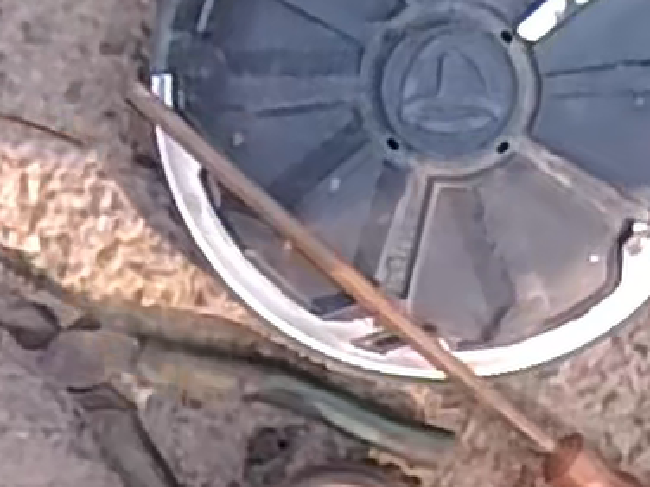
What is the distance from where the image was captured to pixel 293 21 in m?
0.44

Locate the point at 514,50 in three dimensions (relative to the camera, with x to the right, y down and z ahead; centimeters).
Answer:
(6.5, -6.6, 43.4)

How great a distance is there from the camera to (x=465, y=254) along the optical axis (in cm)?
43.9

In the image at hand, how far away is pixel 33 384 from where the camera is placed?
1.588 ft

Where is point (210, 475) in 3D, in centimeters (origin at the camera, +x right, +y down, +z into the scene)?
(-4.3, 8.9, 48.3)

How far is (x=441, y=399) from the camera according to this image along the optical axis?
1.579 feet

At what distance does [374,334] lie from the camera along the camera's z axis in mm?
445

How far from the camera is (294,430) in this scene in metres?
0.48

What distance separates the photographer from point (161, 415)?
1.577 feet

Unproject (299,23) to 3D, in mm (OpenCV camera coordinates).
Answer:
(-8, -76, 439)

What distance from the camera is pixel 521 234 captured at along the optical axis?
438mm

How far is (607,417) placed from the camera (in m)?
0.48
